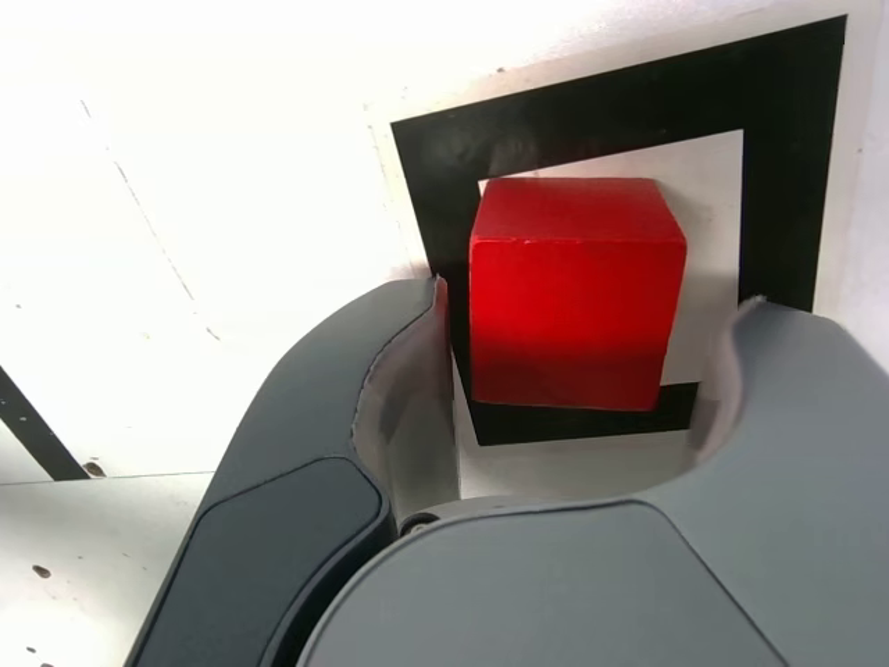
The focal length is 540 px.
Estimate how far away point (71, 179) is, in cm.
15.4
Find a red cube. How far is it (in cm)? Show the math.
Position in the image: (578, 257)
Edge pixels: (470, 291), (677, 295)
Apparent span = sqrt((677 - 470)^2 + (295 - 291)^2) = 207 px
Actual span: about 4.0 cm
Distance = focal length * actual span / apparent span = 540 * 4.0 / 207 = 10.4 cm
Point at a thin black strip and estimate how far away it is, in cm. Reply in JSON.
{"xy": [22, 420], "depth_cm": 21.4}
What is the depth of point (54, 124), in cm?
14.5
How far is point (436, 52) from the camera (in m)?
0.122
